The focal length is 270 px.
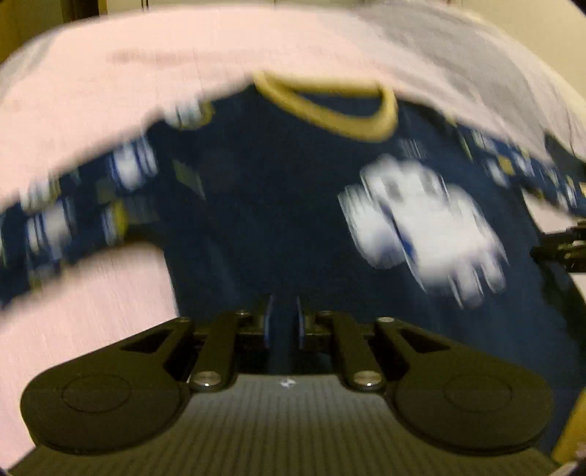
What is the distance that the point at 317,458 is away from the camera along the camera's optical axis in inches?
1.54

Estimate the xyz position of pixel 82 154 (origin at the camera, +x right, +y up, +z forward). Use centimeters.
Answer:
(-19.7, 8.2, 20.6)

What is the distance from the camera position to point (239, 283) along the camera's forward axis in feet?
0.525

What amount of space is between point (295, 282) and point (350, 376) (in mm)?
102

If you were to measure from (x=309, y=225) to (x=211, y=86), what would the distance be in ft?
0.680

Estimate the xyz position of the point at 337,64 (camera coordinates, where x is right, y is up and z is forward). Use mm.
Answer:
(72, 247, 333)

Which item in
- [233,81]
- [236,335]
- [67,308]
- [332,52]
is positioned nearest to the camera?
[236,335]

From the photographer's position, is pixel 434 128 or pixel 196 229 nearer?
pixel 196 229

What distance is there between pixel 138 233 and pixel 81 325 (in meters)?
0.074

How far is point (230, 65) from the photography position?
0.304 m

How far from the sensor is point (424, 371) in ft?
0.201

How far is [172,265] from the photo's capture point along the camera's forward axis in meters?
0.160

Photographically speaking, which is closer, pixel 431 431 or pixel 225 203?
pixel 431 431

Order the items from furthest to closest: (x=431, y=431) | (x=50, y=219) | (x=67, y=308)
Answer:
(x=50, y=219) > (x=67, y=308) > (x=431, y=431)

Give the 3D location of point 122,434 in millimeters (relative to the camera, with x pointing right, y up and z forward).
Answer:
(-33, -39, 39)

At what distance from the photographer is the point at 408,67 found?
37.4 centimetres

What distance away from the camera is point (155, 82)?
0.276 m

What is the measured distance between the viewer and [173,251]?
0.164m

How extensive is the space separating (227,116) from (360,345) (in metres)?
0.228

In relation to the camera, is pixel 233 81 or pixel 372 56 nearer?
pixel 233 81

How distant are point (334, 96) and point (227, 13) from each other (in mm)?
382

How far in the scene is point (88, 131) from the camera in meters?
0.225

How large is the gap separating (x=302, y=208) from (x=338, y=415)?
0.499 ft
